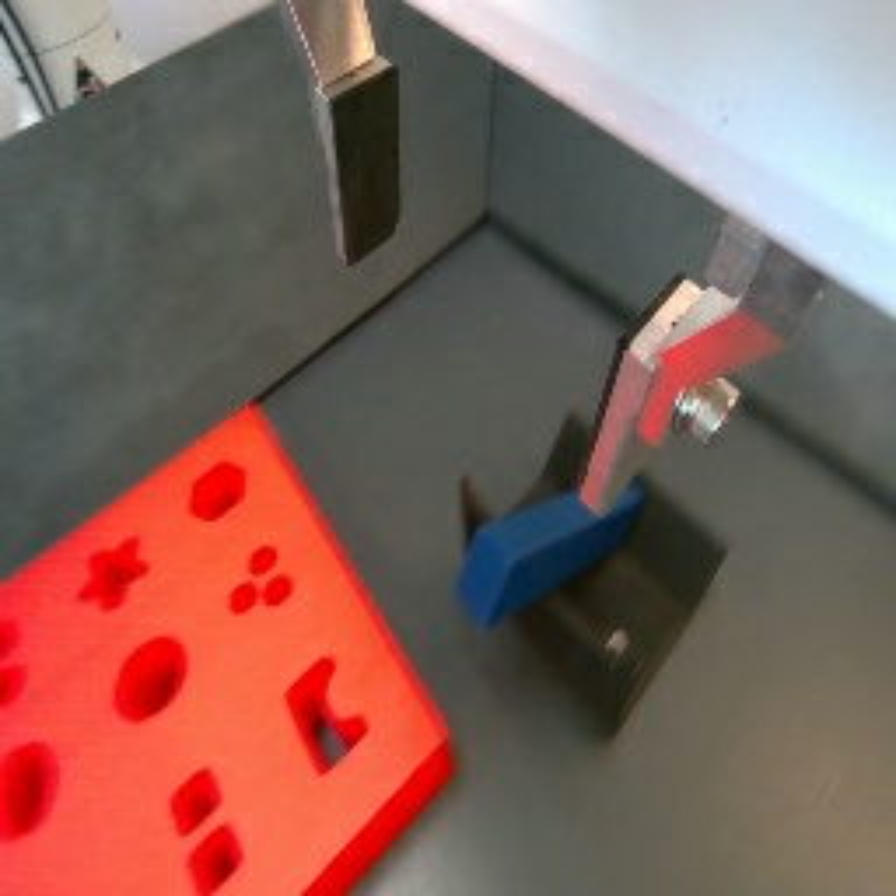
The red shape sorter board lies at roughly 0.29 m from the camera.
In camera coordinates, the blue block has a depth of 0.24 m.
